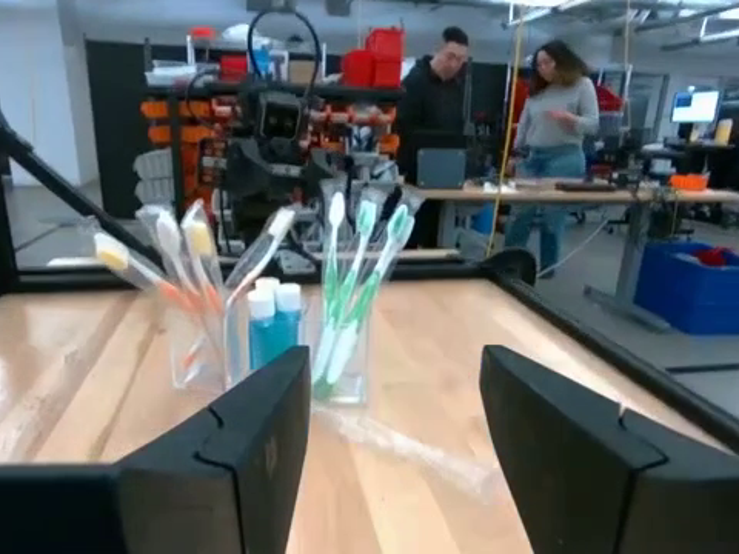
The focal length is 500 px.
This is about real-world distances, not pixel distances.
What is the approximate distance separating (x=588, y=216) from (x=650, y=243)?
1.828m

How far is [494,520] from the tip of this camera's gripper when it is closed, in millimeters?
259

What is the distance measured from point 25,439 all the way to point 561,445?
428 mm

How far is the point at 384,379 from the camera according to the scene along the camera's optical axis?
485 millimetres

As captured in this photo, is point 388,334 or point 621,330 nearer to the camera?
point 388,334

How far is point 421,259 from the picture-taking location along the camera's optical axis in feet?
2.766

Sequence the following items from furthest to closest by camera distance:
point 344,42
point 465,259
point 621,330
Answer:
1. point 344,42
2. point 621,330
3. point 465,259

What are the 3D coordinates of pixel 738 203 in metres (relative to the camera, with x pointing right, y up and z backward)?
(1.842, 0.365, -2.570)

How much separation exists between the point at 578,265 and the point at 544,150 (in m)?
1.357

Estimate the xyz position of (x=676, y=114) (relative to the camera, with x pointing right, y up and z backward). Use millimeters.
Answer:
(2739, 1451, -4574)

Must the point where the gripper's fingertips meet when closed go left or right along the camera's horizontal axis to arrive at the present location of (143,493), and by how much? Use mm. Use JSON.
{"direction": "left", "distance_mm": 23}

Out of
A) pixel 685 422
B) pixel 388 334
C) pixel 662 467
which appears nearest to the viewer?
pixel 662 467

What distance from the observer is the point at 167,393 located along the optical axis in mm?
443

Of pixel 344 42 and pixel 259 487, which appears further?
pixel 344 42

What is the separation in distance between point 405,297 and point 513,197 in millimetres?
1735

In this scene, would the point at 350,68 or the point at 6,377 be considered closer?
the point at 6,377

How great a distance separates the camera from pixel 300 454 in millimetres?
93

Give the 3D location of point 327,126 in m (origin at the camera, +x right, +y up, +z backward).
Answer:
(-0.190, 0.666, -2.219)

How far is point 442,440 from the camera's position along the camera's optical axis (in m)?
0.395

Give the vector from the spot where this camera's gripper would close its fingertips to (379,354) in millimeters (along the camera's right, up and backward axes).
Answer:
(5, -64, -427)

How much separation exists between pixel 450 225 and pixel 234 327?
216.6 cm

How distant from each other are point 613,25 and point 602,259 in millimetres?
2328

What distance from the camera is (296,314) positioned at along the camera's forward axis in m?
0.445

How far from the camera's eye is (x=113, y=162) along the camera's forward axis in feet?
11.585

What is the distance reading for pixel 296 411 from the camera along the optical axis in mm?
86

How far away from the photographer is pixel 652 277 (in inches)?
112.74

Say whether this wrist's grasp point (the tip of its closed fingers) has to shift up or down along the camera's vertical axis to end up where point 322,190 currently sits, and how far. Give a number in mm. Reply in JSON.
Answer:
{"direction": "up", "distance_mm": 121}
